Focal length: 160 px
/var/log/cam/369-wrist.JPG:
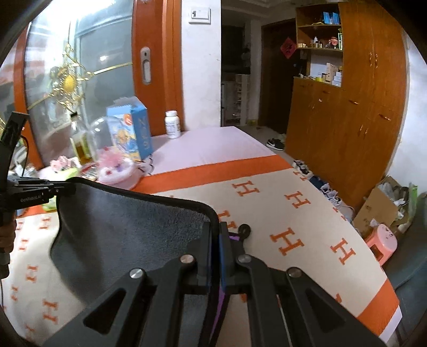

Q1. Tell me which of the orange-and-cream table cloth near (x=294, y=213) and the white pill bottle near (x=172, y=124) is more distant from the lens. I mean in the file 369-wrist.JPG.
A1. the white pill bottle

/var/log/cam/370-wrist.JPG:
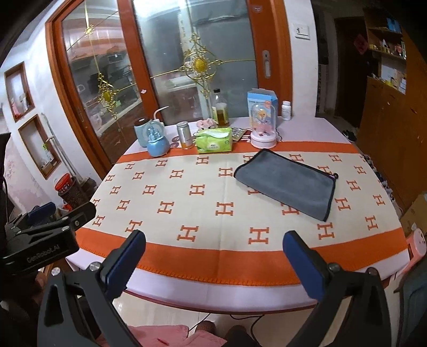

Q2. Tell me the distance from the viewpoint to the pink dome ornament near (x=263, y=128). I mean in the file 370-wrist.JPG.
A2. roughly 57.1 centimeters

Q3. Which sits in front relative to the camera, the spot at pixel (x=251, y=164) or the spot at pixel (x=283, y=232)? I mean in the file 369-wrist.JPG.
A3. the spot at pixel (x=283, y=232)

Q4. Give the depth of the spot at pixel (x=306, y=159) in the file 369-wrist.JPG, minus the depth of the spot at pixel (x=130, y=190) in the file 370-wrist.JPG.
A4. 120.2 centimeters

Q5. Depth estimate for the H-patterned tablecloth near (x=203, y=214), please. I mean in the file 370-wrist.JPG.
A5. roughly 42.9 centimeters

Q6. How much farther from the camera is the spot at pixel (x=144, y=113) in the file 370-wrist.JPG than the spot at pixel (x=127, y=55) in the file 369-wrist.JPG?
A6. 54.8 centimeters

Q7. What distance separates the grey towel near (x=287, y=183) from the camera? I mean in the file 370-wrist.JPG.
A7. roughly 44.4 centimeters

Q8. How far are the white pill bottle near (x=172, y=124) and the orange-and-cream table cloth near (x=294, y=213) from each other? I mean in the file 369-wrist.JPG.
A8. roughly 49.2 centimeters

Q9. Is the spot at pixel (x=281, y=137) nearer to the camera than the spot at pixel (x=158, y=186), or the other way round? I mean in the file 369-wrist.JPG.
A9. the spot at pixel (x=158, y=186)

